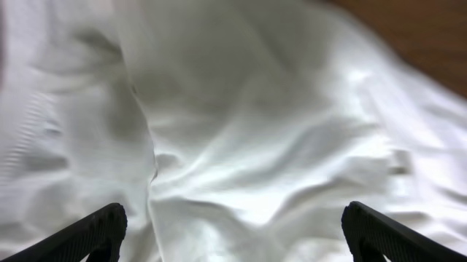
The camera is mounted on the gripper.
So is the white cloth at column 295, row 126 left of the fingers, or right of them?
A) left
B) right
B) right
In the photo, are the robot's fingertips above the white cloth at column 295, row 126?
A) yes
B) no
B) no
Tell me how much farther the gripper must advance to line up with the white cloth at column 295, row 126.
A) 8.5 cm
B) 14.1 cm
A) 8.5 cm
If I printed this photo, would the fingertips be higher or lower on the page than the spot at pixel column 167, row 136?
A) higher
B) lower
B) lower
